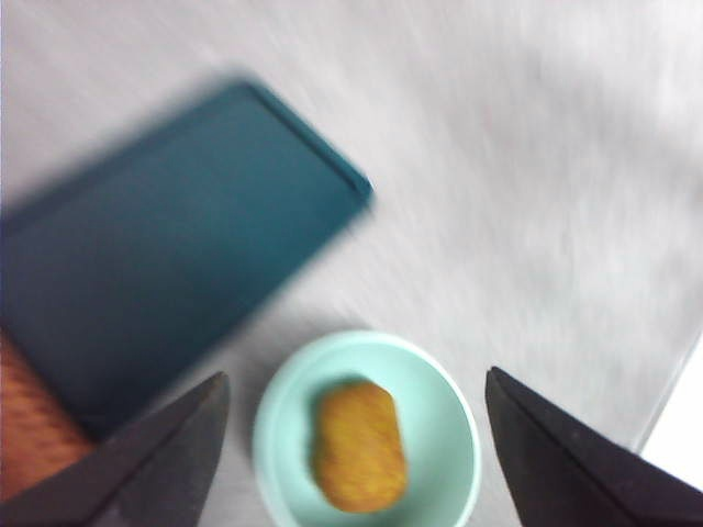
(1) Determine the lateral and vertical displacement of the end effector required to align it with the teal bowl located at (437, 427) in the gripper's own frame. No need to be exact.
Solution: right by 5 centimeters and down by 14 centimeters
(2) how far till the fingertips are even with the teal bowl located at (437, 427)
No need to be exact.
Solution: around 15 centimeters
